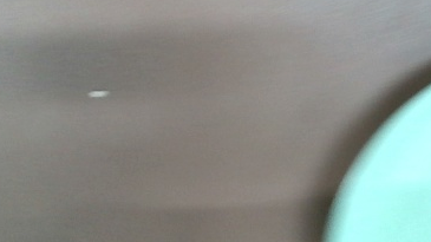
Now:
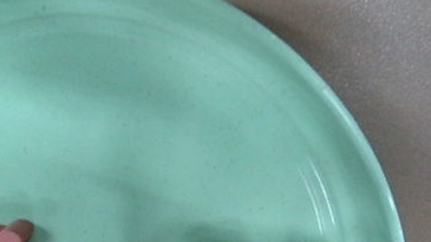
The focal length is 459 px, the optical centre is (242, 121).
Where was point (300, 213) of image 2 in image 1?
out of view
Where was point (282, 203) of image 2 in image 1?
out of view
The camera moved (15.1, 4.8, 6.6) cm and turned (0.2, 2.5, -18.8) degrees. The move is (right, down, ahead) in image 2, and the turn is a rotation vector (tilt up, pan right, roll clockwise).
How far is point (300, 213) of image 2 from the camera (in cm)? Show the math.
Same point in image 1: out of view, so can't triangulate
Depth by eye: about 14.2 cm
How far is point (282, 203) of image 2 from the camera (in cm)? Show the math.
Same point in image 1: out of view, so can't triangulate
Depth by eye: about 14.3 cm
